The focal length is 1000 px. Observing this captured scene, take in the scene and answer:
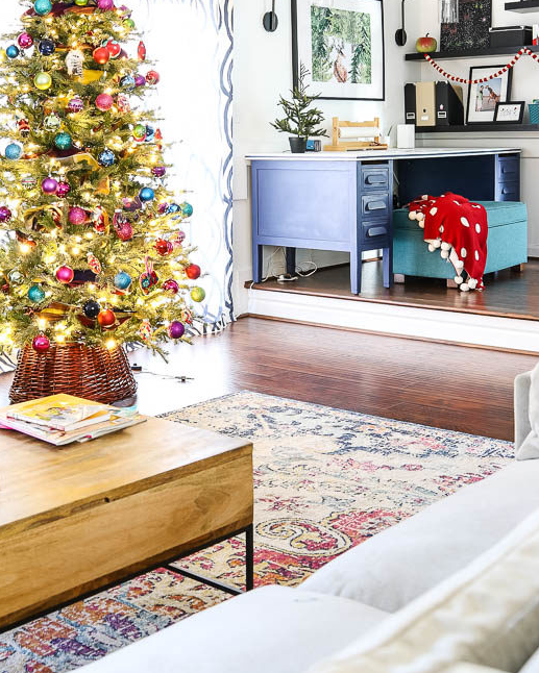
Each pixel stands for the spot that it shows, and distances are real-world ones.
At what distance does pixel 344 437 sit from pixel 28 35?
1.92 metres

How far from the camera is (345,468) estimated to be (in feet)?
11.0

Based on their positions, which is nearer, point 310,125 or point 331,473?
point 331,473

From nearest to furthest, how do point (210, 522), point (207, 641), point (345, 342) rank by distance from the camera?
1. point (207, 641)
2. point (210, 522)
3. point (345, 342)

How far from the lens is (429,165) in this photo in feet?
24.4

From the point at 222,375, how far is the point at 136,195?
43.8 inches

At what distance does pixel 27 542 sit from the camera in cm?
184

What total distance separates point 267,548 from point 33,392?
1.53 m

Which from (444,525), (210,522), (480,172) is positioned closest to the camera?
(444,525)

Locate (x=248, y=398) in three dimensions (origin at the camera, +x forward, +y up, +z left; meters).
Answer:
(4.25, -0.26, 0.09)

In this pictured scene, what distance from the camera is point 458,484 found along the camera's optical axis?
3.18 meters

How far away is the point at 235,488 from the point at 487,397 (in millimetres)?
2208

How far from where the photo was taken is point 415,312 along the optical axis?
5.49m

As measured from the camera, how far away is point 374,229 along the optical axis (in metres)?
5.95

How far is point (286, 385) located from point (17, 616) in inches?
106

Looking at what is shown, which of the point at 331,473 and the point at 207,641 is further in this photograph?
the point at 331,473

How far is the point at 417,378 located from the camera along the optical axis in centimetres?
457

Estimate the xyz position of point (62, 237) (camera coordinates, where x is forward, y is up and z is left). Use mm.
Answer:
(3774, 381, 795)

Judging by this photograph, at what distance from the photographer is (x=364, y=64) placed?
726 centimetres

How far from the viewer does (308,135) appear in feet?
20.4

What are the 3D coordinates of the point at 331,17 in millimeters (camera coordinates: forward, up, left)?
(6815, 2217, -428)

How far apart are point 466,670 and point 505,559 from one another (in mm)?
282

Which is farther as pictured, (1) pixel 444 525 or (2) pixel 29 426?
(2) pixel 29 426
